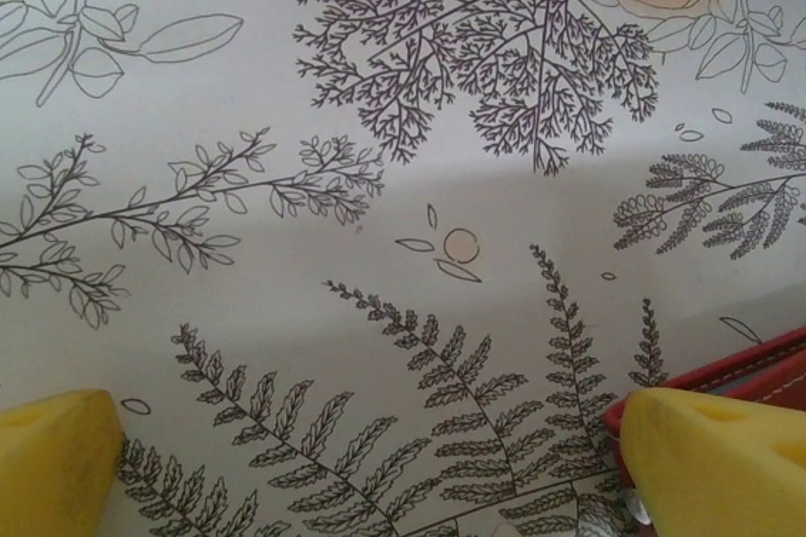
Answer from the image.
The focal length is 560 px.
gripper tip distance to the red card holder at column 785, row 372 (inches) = 3.0
